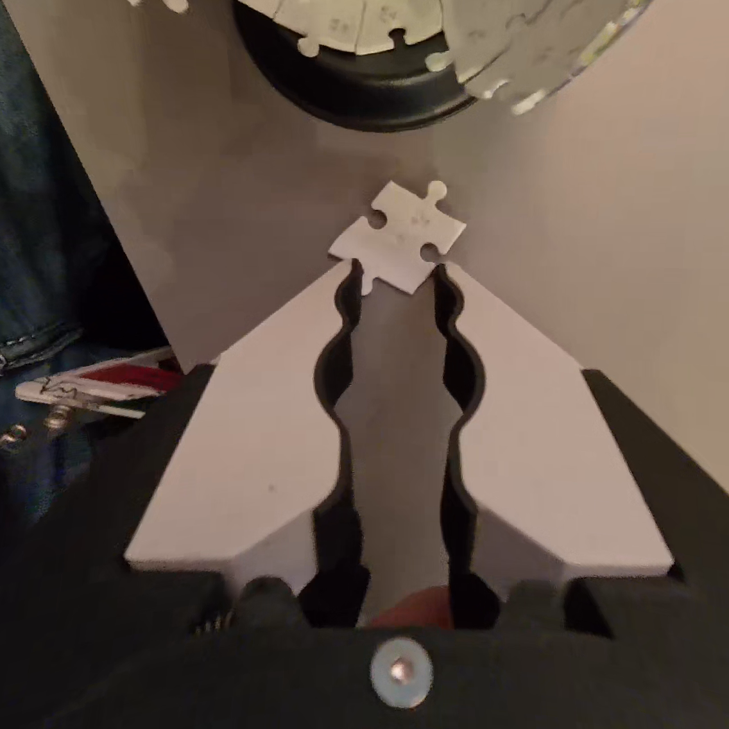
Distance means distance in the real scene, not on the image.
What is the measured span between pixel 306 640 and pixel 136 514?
0.101 ft

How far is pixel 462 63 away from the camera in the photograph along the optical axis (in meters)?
0.126

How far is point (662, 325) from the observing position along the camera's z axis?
14.8cm

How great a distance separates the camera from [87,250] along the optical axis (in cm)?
24.3

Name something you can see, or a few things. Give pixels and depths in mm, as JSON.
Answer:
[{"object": "dark stand", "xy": [369, 95], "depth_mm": 143}, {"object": "table", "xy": [717, 301], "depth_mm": 146}]

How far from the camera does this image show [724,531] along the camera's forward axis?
0.066 meters

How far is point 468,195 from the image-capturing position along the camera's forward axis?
150 mm

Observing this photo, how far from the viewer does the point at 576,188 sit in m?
0.146

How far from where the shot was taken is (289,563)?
0.072 meters

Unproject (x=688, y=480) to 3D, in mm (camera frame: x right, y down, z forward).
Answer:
(47, 16, 72)

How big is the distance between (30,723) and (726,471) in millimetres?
169

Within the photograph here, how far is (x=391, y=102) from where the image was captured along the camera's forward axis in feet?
0.471

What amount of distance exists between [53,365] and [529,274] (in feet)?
0.604

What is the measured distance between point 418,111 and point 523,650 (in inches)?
5.41

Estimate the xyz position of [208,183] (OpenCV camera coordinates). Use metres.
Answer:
(-0.047, -0.056, 0.156)
